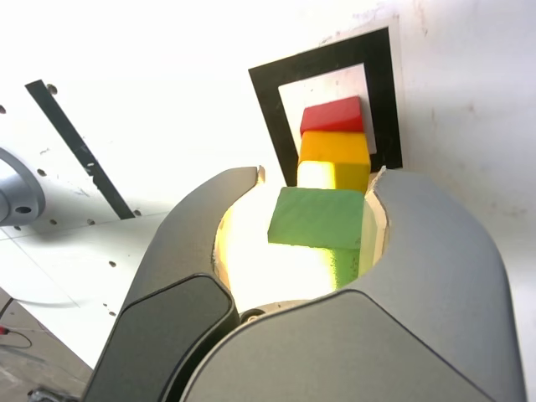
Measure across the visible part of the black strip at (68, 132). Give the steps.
Physical size ~ 14.9 cm
Opposite edges: (32, 82), (129, 218)
Apparent size = sqrt((129 - 32)**2 + (218 - 82)**2) = 167 px
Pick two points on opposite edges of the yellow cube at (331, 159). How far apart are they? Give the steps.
Physical size ~ 3.9 cm
Opposite edges: (300, 156), (369, 164)
Apparent size = sqrt((369 - 300)**2 + (164 - 156)**2) = 69 px
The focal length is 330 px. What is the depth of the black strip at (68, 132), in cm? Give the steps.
Depth = focal length * physical size / apparent size = 330 * 14.9 / 167 = 29.4 cm
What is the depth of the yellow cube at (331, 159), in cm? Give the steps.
Depth = focal length * physical size / apparent size = 330 * 3.9 / 69 = 18.7 cm
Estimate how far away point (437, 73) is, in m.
0.218
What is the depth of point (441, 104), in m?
0.229
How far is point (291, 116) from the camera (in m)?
0.253
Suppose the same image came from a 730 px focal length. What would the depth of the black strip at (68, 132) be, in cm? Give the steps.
Depth = focal length * physical size / apparent size = 730 * 14.9 / 167 = 65.1 cm
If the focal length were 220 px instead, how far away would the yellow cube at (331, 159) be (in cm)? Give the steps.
Depth = focal length * physical size / apparent size = 220 * 3.9 / 69 = 12.4 cm
